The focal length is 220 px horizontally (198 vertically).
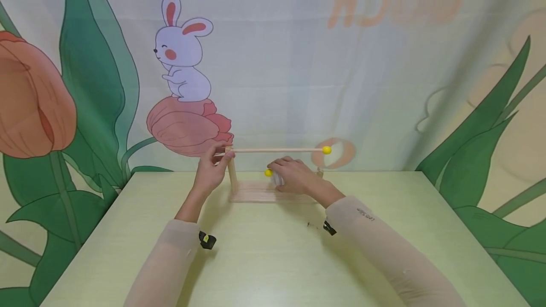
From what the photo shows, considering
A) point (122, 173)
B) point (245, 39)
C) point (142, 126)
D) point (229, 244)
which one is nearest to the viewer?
point (245, 39)

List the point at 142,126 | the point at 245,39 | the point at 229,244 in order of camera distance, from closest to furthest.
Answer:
the point at 245,39 → the point at 229,244 → the point at 142,126

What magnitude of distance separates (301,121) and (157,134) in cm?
42.3

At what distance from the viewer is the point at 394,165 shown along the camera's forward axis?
77.0cm

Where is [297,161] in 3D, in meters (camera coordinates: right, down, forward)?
(0.066, 0.023, 0.594)

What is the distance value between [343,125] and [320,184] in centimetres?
25.2

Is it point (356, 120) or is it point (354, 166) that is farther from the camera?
point (354, 166)

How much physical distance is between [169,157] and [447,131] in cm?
97.9

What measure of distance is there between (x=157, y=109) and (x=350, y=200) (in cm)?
53.9

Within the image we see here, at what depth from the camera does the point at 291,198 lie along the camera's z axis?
66.5 cm

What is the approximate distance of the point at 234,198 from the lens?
0.665m

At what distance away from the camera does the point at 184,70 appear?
516mm

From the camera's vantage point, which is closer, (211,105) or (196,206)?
(196,206)

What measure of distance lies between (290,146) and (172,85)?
0.371 m

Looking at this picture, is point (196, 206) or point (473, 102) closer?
point (196, 206)

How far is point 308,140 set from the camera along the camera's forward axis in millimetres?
685

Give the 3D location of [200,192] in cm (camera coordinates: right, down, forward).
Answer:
(-15.8, 9.3, 48.3)

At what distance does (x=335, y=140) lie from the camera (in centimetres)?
69.0

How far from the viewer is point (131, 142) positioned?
67.3 centimetres

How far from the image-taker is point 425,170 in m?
0.756

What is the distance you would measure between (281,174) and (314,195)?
109 millimetres

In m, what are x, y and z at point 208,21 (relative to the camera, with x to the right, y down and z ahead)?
(-0.130, -0.298, 0.444)

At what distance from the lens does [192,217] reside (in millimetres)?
468
